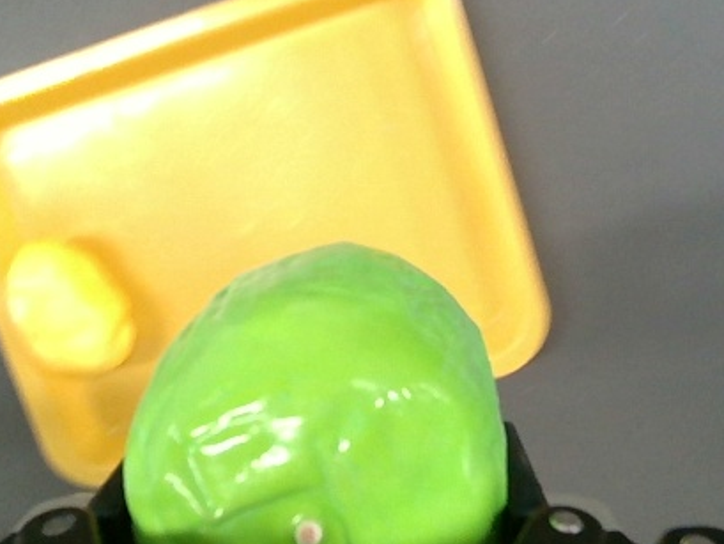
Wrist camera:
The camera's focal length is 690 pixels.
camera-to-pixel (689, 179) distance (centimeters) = 42.5
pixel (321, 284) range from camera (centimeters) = 12.8
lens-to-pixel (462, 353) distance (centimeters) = 12.8
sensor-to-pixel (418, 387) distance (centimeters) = 11.5
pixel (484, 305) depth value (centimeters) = 44.4
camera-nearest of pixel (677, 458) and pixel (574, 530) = pixel (574, 530)
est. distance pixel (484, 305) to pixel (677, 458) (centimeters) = 16.9
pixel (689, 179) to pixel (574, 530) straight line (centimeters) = 37.1
